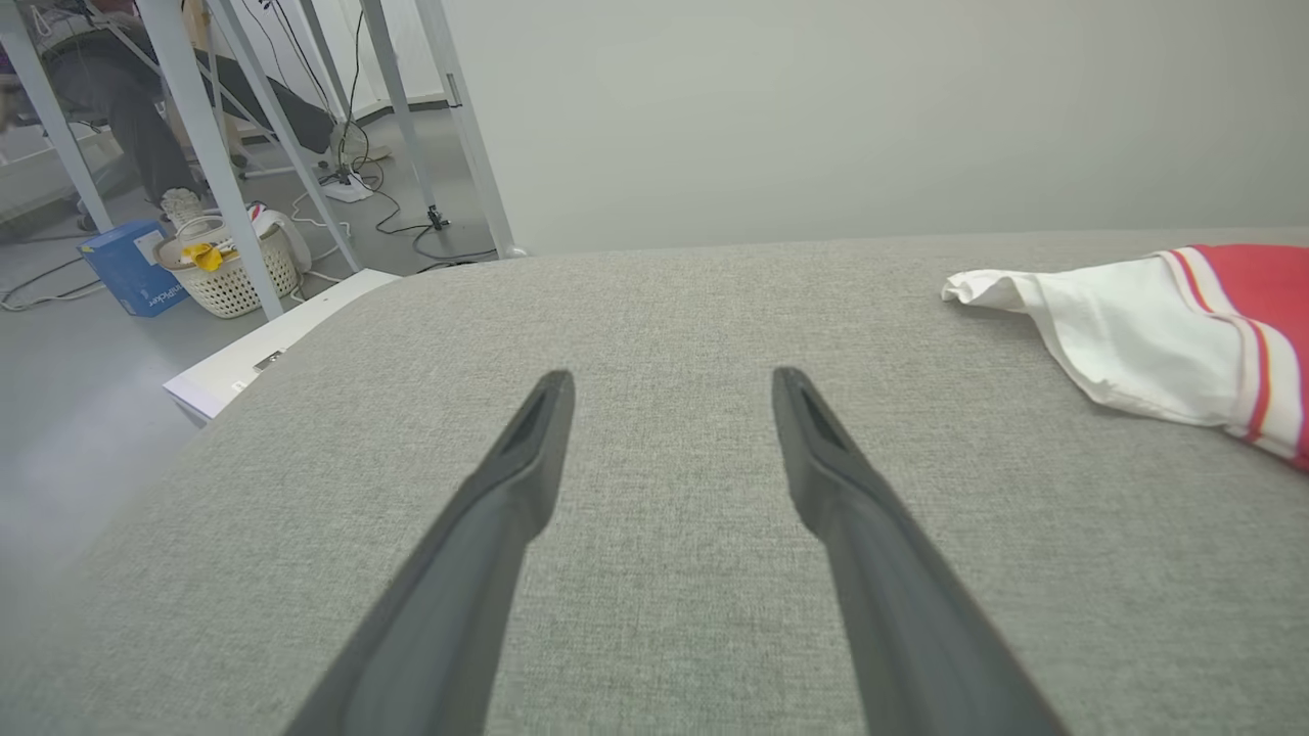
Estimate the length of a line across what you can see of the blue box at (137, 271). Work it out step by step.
Real size ≈ 21.5 cm
Edges: (115, 227), (159, 313)
Size in pixels = √((159 - 115)² + (313 - 227)²) = 97 px
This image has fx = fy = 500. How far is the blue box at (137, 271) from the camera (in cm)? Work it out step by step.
Distance from the camera = focal length · real size / size in pixels = 500 · 21.5 / 97 = 110.8 cm
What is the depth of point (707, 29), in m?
0.432
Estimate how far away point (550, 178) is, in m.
0.549
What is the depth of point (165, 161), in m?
1.633
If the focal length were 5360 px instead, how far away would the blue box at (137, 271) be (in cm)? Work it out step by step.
Distance from the camera = focal length · real size / size in pixels = 5360 · 21.5 / 97 = 1188.0 cm
